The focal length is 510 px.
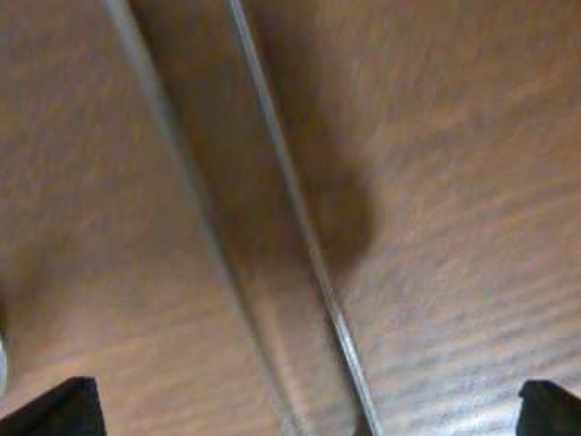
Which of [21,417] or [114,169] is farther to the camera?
[114,169]

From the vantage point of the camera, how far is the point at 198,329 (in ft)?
0.484

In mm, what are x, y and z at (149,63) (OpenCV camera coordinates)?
(-40, -44, 147)

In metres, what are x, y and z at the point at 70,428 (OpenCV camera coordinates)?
(-0.036, 0.034, 0.084)

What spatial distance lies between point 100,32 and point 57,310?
8.0 cm

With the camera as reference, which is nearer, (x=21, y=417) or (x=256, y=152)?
(x=21, y=417)

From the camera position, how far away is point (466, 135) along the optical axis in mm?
145

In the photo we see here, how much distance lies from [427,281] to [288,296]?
0.040m

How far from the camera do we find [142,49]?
14.7 cm

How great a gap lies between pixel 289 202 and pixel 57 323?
0.246 feet

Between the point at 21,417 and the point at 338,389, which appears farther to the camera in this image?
the point at 338,389

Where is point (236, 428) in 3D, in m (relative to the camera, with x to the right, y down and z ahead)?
(-0.016, 0.060, 0.147)

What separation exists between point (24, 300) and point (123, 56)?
7.6 cm

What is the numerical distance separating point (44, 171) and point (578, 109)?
0.154 m

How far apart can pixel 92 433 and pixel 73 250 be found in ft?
0.220

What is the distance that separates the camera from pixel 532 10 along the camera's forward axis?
14.4 centimetres

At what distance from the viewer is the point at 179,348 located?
14.8cm

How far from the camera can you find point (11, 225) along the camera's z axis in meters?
0.148

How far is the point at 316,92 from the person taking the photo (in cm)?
14.6

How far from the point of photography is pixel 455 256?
0.476ft

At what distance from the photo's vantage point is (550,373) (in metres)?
0.145
